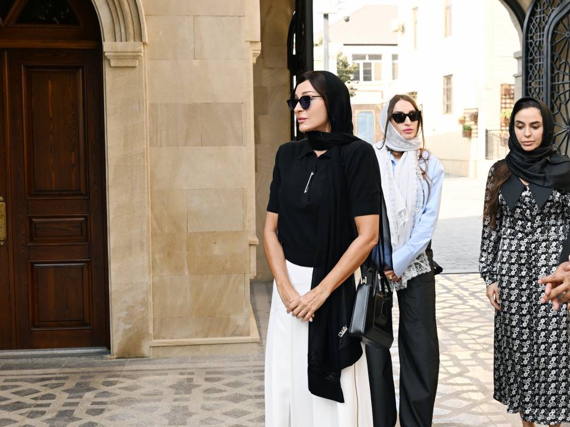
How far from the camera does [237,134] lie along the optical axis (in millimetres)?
6353

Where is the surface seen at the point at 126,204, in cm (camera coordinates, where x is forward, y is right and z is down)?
(634, -109, -6)

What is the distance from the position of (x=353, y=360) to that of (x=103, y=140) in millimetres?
3743

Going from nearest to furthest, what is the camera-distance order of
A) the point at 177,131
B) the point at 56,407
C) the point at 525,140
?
the point at 525,140, the point at 56,407, the point at 177,131

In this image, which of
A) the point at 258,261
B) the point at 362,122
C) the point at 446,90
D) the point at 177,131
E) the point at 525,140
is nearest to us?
the point at 525,140

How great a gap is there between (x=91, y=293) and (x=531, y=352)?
3667 mm

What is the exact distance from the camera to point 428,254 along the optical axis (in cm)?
449

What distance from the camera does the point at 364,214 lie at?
11.0 feet

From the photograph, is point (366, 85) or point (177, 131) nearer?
point (177, 131)

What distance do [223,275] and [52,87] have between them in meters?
1.83

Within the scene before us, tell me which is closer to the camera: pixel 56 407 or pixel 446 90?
pixel 56 407

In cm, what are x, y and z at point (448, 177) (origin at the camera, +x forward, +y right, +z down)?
(3450, 635, -141)

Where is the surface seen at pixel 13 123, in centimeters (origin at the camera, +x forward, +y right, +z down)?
(660, -193, -65)

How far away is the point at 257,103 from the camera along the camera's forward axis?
32.0 ft

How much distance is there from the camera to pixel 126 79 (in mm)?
6260

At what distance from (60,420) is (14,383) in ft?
3.01

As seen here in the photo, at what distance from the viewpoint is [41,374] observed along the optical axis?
6.15m

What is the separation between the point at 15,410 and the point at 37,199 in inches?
71.4

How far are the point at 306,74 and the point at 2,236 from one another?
3858mm

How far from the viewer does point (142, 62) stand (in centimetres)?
626

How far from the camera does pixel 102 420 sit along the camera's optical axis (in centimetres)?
512

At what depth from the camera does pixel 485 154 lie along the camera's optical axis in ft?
94.5

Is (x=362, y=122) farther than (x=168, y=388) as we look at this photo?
Yes
